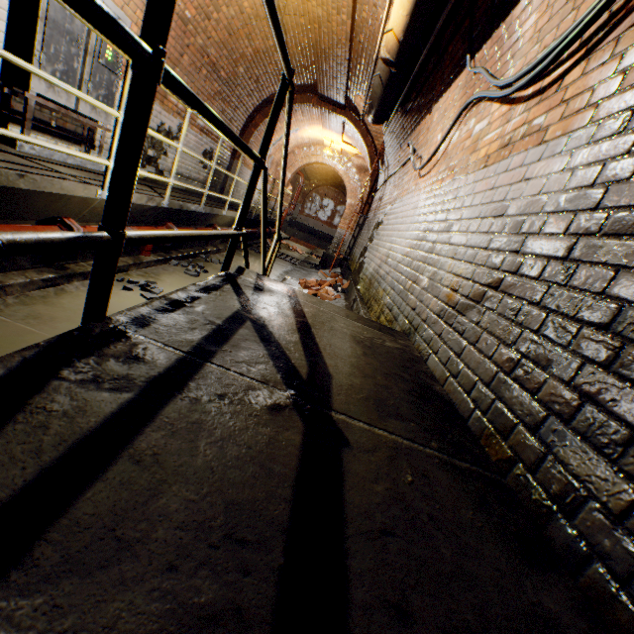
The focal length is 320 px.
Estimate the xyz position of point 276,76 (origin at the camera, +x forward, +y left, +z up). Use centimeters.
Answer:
(810, 103, 614)

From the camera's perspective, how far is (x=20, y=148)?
3408 millimetres

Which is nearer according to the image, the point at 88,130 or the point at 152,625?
the point at 152,625

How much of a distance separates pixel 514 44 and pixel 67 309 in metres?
4.14

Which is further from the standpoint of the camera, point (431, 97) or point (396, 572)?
point (431, 97)

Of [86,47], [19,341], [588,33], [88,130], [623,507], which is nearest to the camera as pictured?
[623,507]

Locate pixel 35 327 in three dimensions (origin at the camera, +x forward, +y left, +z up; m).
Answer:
(2.40, 2.14, -0.08)

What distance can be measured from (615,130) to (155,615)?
5.97ft

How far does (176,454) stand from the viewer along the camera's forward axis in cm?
64

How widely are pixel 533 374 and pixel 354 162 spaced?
15322mm

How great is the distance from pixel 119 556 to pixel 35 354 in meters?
0.54

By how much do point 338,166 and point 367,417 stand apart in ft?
53.2

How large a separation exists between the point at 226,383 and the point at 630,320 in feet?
3.67

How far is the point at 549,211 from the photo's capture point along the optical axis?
1343mm

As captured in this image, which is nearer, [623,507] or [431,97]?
[623,507]

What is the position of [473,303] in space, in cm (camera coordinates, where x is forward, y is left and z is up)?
(167, -82, 7)

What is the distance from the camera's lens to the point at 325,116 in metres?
10.5

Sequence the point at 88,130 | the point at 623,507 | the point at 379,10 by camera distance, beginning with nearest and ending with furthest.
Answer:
the point at 623,507 < the point at 88,130 < the point at 379,10

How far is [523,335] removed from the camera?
121 cm

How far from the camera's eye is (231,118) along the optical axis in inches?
332

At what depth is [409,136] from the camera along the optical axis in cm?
564

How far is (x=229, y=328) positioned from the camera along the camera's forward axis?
129 cm

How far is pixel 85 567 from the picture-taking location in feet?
1.37
